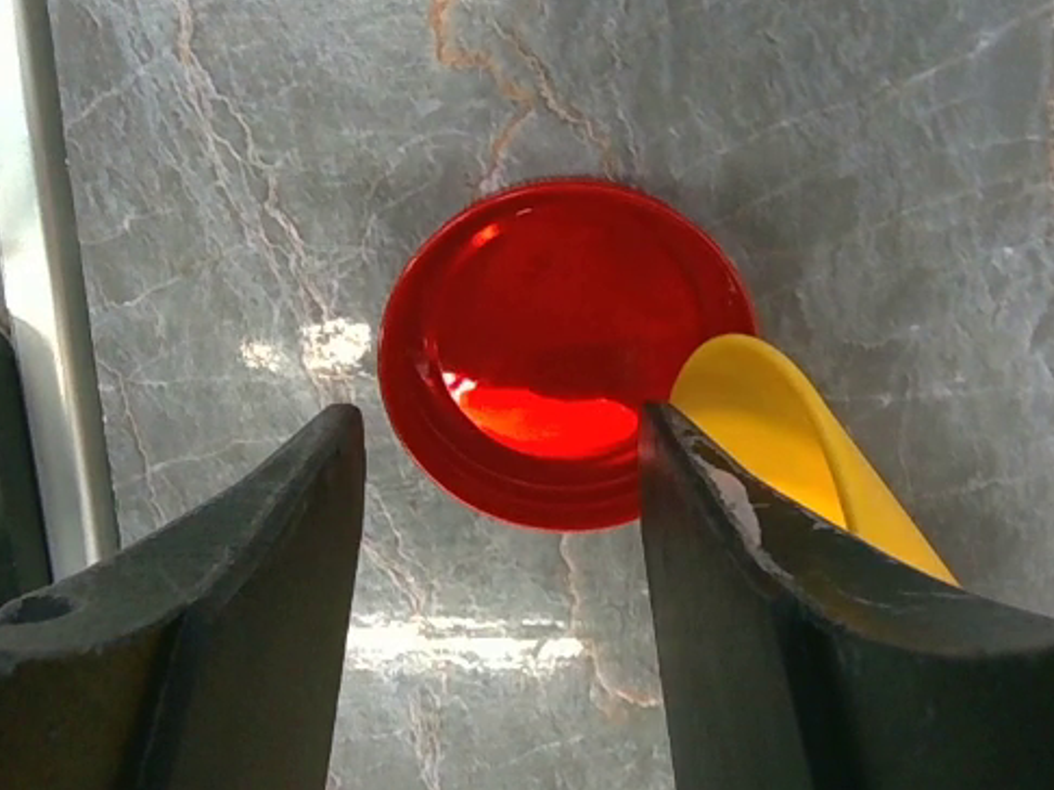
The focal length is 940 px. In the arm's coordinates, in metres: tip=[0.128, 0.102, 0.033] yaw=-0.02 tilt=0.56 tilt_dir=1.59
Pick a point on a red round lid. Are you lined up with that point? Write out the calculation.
Red round lid: at (560, 296)
Where the gripper would land: (500, 374)
Error right in the picture ≈ 0.011 m
Error up in the picture ≈ 0.015 m
Picture right, in the arm's axes = (cos(yaw), sin(yaw)) = (cos(-0.02), sin(-0.02)) = (1.000, -0.020)
Picture up, in the arm's axes = (-sin(yaw), cos(yaw)) = (0.020, 1.000)
Move = error right × picture right + error up × picture up = 0.011 × (1.000, -0.020) + 0.015 × (0.020, 1.000) = (0.011, 0.015) m
Target = tip + move = (0.128, 0.102) + (0.011, 0.015) = (0.139, 0.117) m
Distance to move = √(0.011² + 0.015²) = 0.019 m
Lined up (within 0.02 m)? 0.019 < 0.02, so yes
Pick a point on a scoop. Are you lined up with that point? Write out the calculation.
Scoop: at (747, 396)
Where the gripper would land: (500, 374)
Error right in the picture ≈ 0.040 m
Error up in the picture ≈ 0.004 m
Picture right, in the arm's axes = (cos(yaw), sin(yaw)) = (cos(-0.02), sin(-0.02)) = (1.000, -0.020)
Picture up, in the arm's axes = (-sin(yaw), cos(yaw)) = (0.020, 1.000)
Move = error right × picture right + error up × picture up = 0.040 × (1.000, -0.020) + 0.004 × (0.020, 1.000) = (0.040, 0.003) m
Target = tip + move = (0.128, 0.102) + (0.040, 0.003) = (0.168, 0.105) m
Distance to move = √(0.040² + 0.003²) = 0.040 m
Lined up (within 0.02 m)? 0.040 ≥ 0.02, so no
